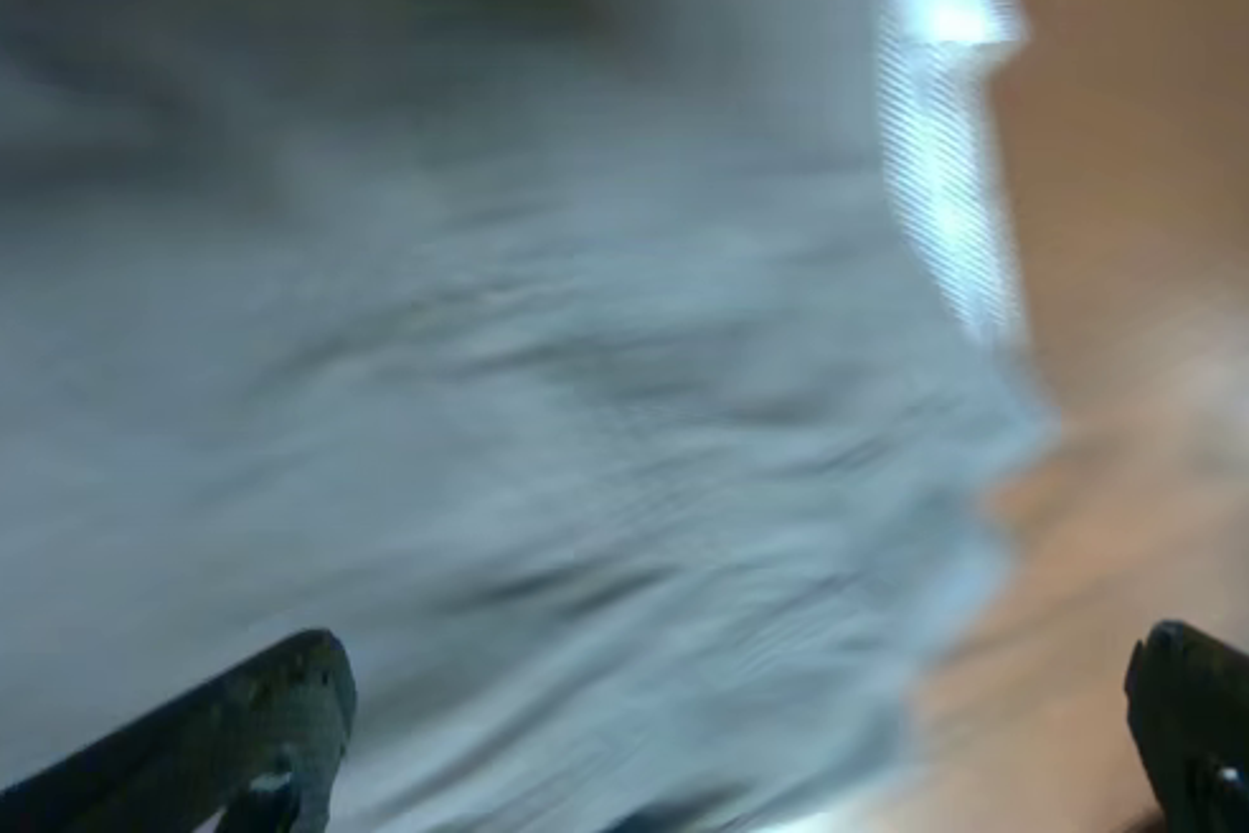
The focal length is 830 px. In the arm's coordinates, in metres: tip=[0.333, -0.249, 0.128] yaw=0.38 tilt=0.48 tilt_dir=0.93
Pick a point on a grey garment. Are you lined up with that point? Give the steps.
Grey garment: pixel (450, 359)
Spot straight below the gripper: (530, 406)
Offset right in the picture: about -0.018 m
Offset up in the picture: about 0.014 m
Picture right, in the arm's axes = (cos(yaw), sin(yaw)) = (cos(0.38), sin(0.38)) = (0.929, 0.371)
Picture up, in the arm's axes = (-sin(yaw), cos(yaw)) = (-0.371, 0.929)
Move = offset right * picture right + offset up * picture up = -0.018 * (0.929, 0.371) + 0.014 * (-0.371, 0.929) = (-0.022, 0.006) m
Goal = tip + move = (0.333, -0.249) + (-0.022, 0.006) = (0.311, -0.243) m
Length of the move = sqrt((-0.022)^2 + 0.006^2) = 0.023 m
Lined up (within 0.02 m)? 0.023 >= 0.02, so no
